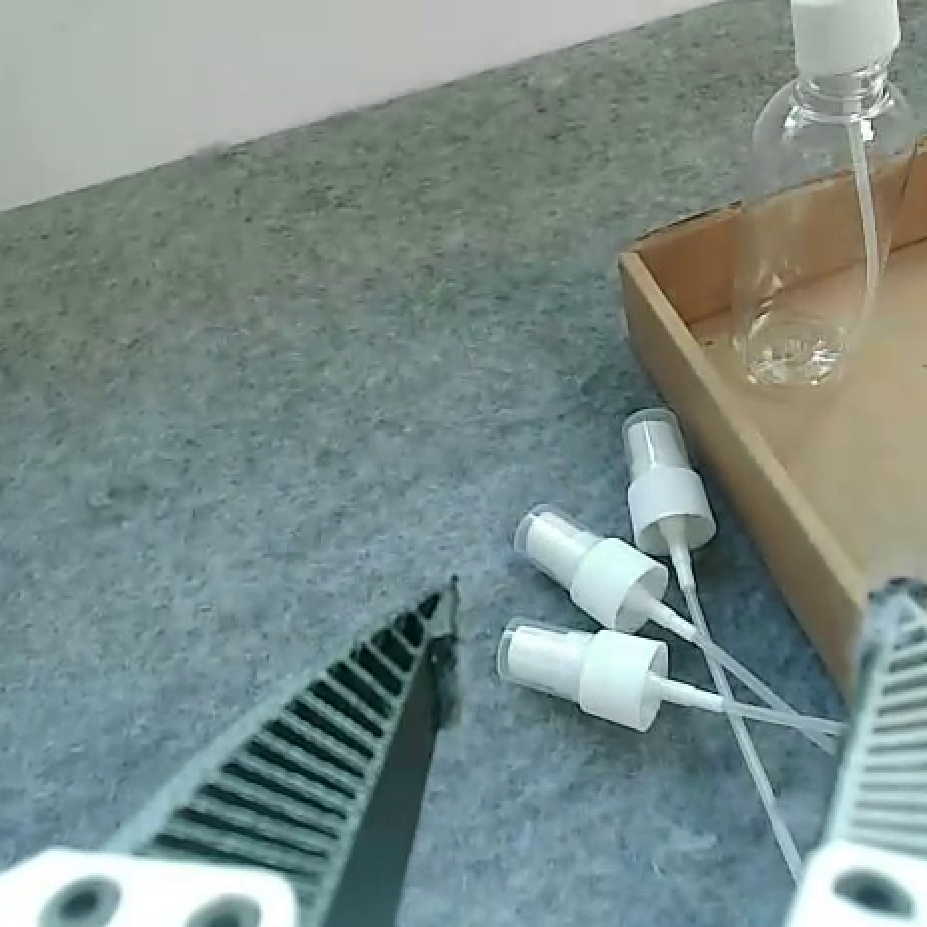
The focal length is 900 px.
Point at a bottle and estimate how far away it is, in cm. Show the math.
Position in the image: (814, 244)
Opposite edges: (747, 177), (900, 204)
Span in pixels = sqrt((900 - 747)^2 + (204 - 177)^2) = 155 px
Real span: about 4.0 cm
Distance from the camera = focal length * real span / span in pixels = 900 * 4.0 / 155 = 23.2 cm
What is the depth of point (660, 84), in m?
0.402
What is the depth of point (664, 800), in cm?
22.5
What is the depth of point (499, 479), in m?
0.290
